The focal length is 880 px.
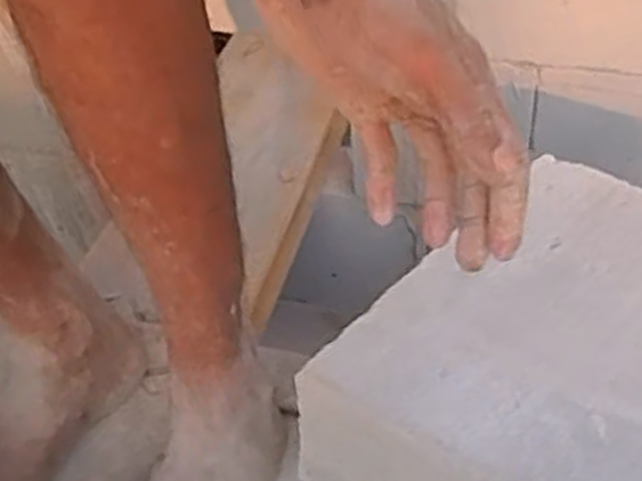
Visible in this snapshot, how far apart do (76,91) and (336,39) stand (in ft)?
0.472

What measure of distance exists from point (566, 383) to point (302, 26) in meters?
0.271

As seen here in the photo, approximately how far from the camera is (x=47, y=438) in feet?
2.037

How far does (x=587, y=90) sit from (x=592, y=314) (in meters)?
0.427

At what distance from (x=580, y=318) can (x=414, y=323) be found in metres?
0.109

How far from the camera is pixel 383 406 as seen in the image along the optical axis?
0.504 metres

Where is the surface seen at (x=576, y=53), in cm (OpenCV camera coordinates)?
(26.1, -18.9, 88.5)

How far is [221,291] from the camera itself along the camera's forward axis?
21.59 inches

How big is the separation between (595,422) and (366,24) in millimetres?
274

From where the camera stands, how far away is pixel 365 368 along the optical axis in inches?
20.65

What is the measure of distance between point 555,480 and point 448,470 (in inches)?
2.38

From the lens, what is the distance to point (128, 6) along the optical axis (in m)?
0.418

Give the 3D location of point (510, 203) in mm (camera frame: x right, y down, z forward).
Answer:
(86, -16, 391)

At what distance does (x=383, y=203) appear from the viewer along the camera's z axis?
43.5cm

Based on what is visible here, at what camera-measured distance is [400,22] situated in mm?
347

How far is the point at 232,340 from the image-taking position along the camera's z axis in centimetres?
57.0

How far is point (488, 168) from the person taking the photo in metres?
0.354

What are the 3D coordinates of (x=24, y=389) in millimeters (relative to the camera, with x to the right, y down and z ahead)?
(-199, 103, 624)
